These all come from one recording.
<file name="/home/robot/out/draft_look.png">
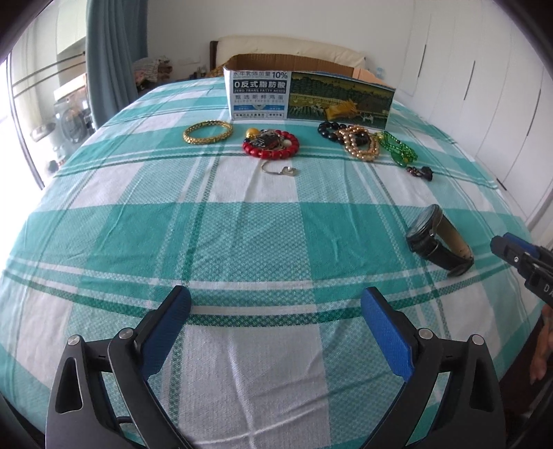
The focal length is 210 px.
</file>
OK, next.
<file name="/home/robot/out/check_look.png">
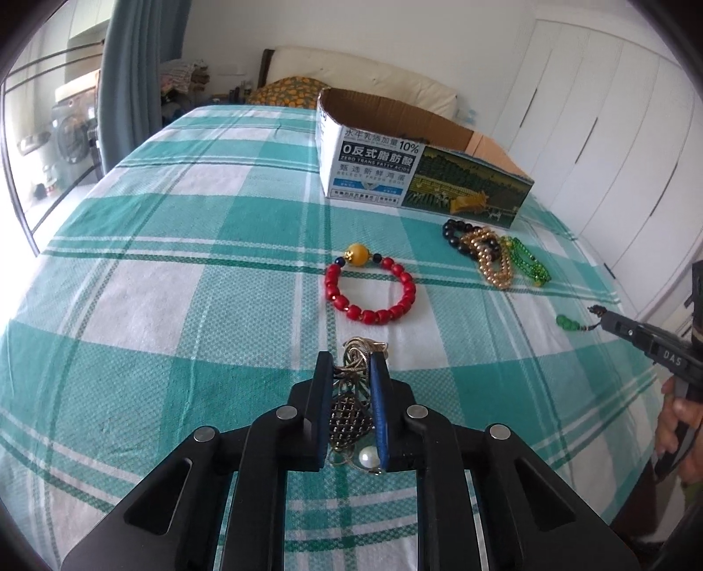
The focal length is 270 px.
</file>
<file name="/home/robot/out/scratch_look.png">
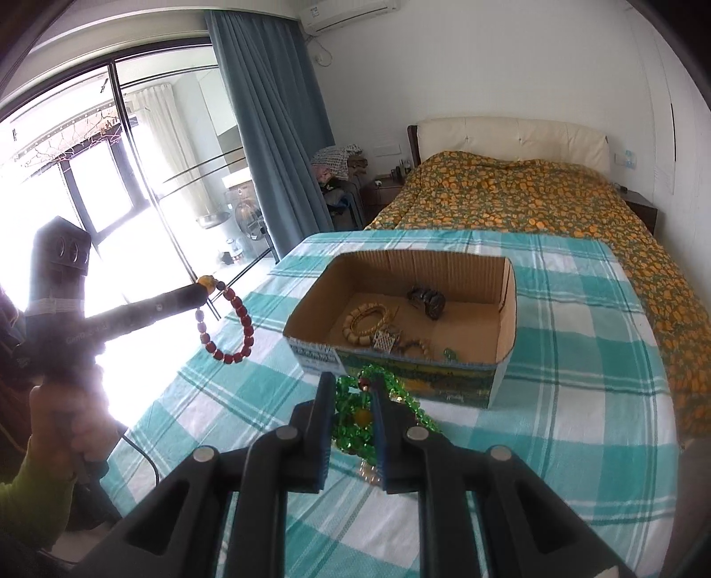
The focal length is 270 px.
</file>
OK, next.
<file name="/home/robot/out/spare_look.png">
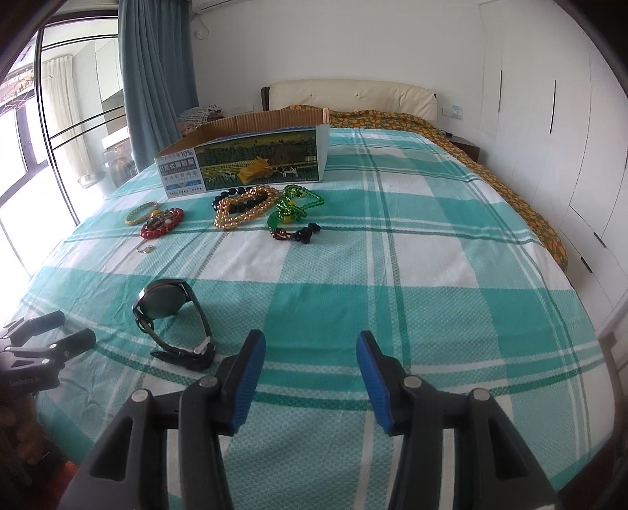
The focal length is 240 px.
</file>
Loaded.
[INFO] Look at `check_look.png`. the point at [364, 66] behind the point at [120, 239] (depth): 1474 millimeters
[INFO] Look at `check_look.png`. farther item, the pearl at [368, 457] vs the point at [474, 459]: the pearl at [368, 457]
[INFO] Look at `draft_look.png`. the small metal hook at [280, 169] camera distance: 207 millimeters
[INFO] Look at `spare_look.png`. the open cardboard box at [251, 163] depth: 320 millimeters
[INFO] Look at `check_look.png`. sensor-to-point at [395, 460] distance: 63 millimeters
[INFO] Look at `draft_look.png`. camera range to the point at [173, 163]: 205 millimeters
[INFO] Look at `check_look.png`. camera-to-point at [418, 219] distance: 289 millimeters
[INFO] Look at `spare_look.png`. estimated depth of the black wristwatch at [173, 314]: 173 millimeters
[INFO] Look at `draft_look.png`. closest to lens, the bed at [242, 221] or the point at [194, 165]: the bed at [242, 221]
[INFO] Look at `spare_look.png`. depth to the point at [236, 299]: 186 millimeters
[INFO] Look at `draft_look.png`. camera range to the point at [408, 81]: 1830 millimeters
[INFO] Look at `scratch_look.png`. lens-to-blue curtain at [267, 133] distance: 1503 millimeters
